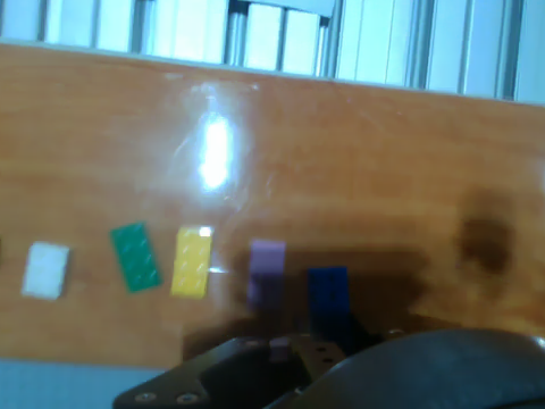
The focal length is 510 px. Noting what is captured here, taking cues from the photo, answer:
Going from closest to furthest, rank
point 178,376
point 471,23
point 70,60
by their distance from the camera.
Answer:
1. point 178,376
2. point 70,60
3. point 471,23

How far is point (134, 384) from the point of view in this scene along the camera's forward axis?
0.807 ft

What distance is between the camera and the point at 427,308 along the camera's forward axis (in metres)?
0.261

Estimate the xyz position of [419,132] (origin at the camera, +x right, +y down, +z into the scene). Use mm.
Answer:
(72, -36, 258)

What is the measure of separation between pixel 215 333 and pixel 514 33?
21.1 cm

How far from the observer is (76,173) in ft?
0.795

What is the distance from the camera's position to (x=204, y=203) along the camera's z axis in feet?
0.816

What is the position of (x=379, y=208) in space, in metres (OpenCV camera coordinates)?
(0.053, 0.002, 0.257)

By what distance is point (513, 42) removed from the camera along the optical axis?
10.47 inches

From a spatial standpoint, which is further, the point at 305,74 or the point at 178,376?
the point at 305,74

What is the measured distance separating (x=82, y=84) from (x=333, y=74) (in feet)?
0.401

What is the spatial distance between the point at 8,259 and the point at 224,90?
0.132 meters

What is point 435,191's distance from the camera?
0.852 ft

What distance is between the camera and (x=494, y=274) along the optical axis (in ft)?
0.866

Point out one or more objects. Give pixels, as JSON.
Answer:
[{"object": "blue small Lego block", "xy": [329, 289]}]

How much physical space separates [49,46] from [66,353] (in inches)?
5.82

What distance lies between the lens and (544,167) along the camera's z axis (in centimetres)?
26.5
